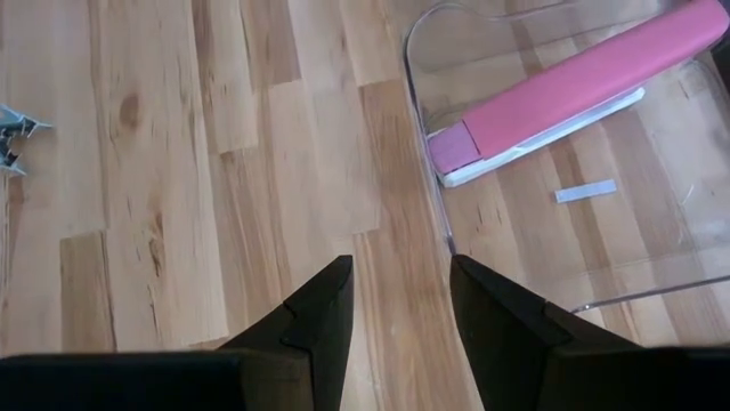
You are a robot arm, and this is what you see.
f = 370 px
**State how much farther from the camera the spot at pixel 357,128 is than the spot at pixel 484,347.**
Close to 21.7cm.

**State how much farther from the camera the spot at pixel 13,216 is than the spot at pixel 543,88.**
Close to 8.8cm.

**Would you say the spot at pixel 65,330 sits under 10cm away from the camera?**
no

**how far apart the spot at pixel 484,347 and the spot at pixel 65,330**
Best guess: 33.9cm.

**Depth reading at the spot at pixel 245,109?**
Somewhere near 31.1cm.

